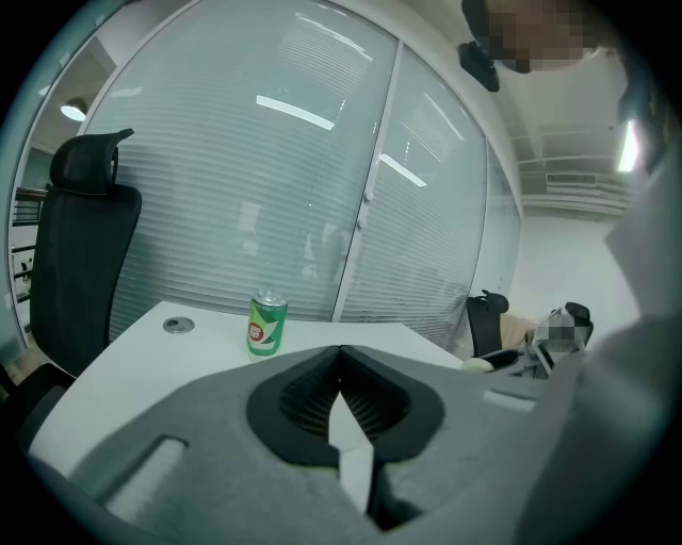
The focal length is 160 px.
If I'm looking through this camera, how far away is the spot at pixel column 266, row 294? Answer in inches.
about 10.3 in
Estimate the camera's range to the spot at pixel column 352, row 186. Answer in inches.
about 19.6 in
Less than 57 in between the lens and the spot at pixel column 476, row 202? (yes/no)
yes
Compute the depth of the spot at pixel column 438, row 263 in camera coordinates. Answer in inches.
about 30.5 in
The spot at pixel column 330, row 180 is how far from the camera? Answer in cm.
about 46.4 cm
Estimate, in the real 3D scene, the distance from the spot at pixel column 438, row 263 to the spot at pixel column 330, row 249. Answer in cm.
about 60.8 cm
